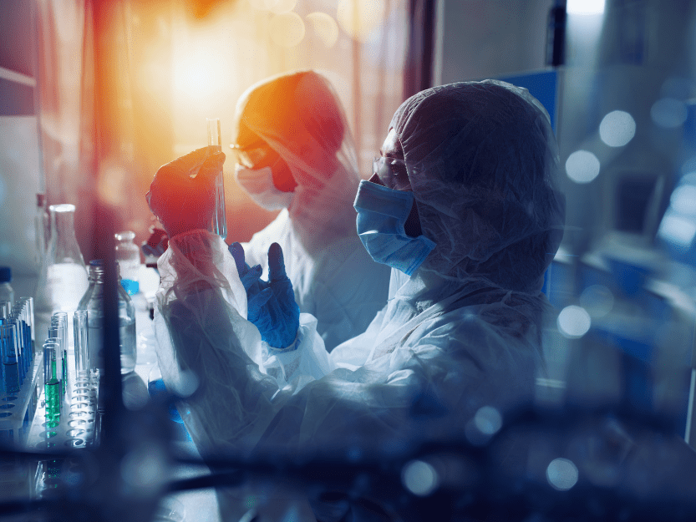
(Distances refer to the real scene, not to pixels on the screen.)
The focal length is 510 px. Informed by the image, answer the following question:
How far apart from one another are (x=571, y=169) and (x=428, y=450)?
7.69 ft

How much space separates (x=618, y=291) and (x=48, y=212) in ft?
6.72

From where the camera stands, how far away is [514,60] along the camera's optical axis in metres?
2.67

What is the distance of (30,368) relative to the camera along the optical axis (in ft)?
2.85

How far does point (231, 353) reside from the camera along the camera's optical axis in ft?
2.45

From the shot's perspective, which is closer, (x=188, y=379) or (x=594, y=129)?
(x=188, y=379)

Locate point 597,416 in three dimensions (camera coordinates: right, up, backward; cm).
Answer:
(18, -11, -37)

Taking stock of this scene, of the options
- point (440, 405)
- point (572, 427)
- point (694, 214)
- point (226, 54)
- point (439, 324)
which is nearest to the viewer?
point (572, 427)

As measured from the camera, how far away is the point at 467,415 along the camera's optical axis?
0.67 meters

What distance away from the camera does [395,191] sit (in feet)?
2.92

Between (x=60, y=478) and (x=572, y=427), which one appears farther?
(x=60, y=478)

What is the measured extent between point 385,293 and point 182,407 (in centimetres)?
84

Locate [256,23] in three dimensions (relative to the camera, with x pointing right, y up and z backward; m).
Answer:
(-0.44, 1.15, -2.50)

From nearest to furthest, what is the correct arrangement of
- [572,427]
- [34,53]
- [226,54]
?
[572,427] < [34,53] < [226,54]

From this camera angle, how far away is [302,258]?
5.23ft

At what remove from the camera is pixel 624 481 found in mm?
434

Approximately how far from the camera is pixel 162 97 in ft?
8.03

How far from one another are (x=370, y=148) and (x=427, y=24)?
704 millimetres

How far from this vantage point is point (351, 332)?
1.45 metres

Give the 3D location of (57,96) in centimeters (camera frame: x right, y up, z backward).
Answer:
(-125, 71, -222)

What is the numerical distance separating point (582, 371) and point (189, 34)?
2323 millimetres

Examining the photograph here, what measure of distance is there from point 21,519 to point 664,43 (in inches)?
104

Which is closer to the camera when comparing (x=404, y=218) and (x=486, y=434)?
(x=486, y=434)
